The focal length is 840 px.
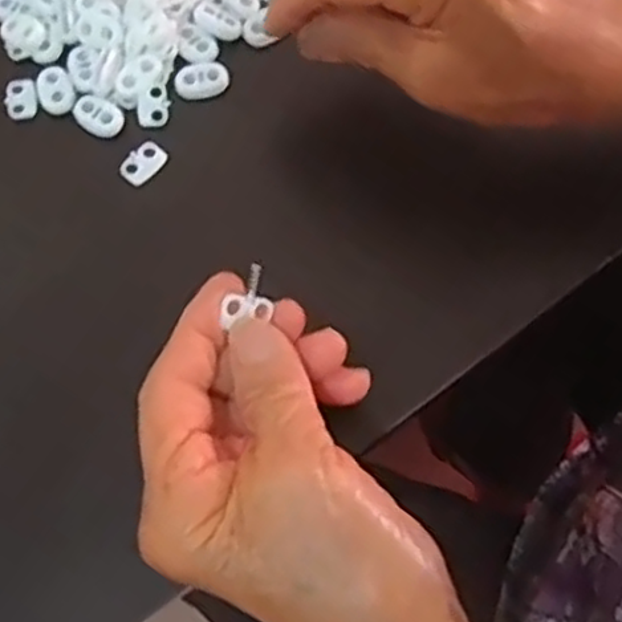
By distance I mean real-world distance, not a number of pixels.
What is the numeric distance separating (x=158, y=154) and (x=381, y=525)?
0.599 ft

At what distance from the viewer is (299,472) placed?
0.226m

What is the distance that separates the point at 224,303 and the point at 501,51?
11.8cm

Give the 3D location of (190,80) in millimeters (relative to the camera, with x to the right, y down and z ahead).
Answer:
(-51, -98, 349)

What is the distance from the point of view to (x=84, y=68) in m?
0.350

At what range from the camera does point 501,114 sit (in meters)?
0.279

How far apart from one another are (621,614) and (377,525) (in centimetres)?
14.3

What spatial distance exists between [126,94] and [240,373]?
0.149m

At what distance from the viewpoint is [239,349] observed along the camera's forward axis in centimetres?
26.5

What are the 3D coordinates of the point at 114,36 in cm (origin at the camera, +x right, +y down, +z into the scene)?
(-8.4, -11.8, 34.9)

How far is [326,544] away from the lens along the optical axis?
0.226 metres

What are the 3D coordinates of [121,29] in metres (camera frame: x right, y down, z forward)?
(-0.081, -0.120, 0.349)

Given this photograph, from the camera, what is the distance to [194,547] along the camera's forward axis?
0.746 ft

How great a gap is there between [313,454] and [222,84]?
7.25 inches

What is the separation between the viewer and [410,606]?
231mm

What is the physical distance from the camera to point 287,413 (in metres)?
0.245

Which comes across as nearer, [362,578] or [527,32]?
[362,578]

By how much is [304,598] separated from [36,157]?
0.215 meters

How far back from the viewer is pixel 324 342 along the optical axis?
279mm

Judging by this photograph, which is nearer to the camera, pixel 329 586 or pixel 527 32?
pixel 329 586
